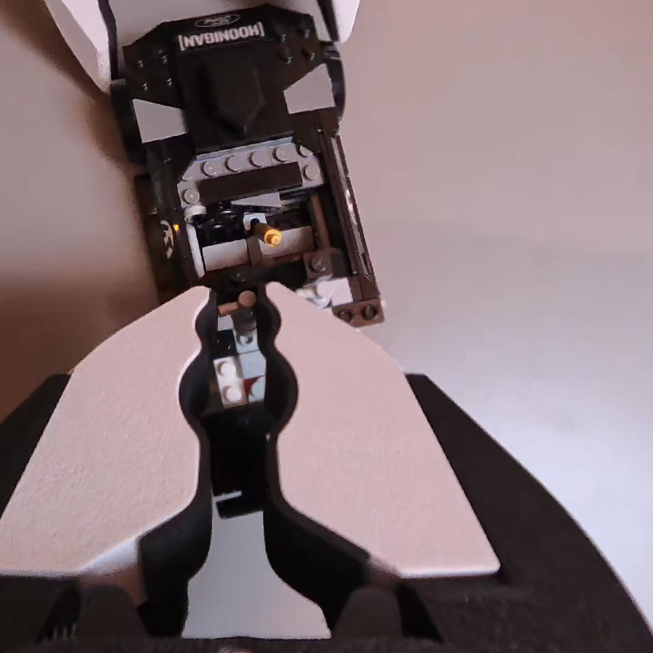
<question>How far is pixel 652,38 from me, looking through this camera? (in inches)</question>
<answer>Around 9.1 in.</answer>
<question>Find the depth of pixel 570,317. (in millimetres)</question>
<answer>Pixel 570,317 sits about 209 mm away.</answer>
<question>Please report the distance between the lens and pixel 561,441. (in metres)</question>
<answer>0.203 m, roughly.</answer>
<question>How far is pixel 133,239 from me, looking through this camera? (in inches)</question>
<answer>7.0 in from the camera.</answer>
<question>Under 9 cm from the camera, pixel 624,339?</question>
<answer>no</answer>
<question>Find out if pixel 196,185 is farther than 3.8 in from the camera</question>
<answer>yes</answer>
